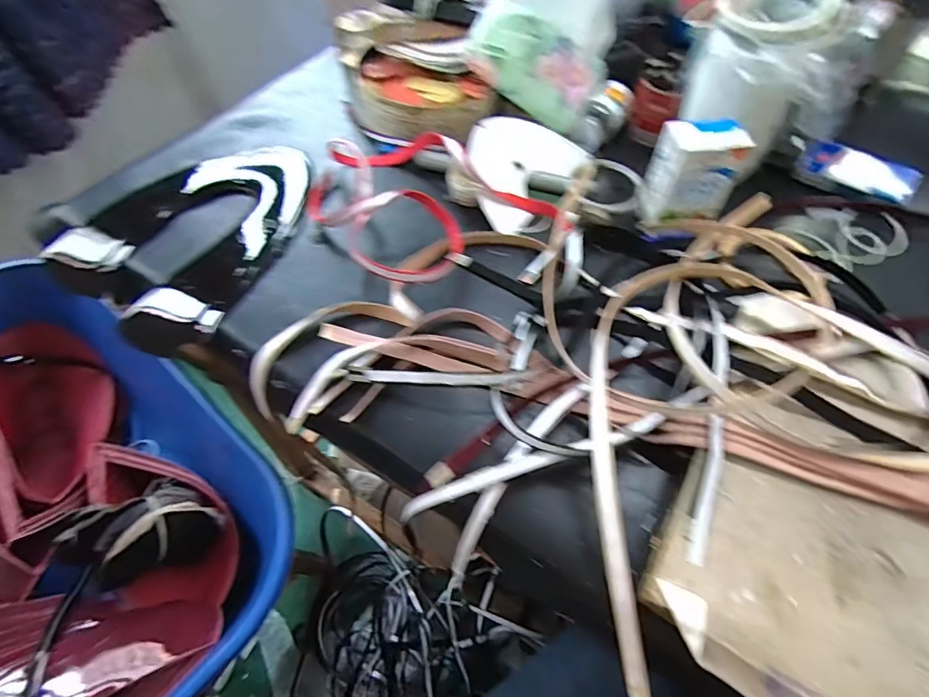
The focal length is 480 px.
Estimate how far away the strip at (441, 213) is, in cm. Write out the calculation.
Endpoints: (307, 199), (572, 223)
Actual span ≈ 28.3 cm
Span in the image = √((572 - 307)² + (223 - 199)²) = 266 px
Distance from the camera = focal length · actual span / span in the image = 480 · 28.3 / 266 = 51.1 cm
